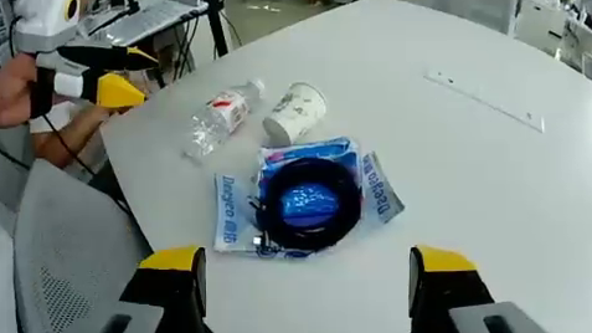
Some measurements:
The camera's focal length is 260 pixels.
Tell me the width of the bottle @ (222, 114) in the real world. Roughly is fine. Approx. 6 cm.
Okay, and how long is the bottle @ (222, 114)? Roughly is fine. Approx. 17 cm.
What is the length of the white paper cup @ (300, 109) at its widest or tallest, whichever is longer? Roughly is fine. Approx. 10 cm.
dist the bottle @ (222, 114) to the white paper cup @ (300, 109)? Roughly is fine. Approx. 12 cm.
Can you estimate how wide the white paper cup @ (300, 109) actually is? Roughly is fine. Approx. 6 cm.
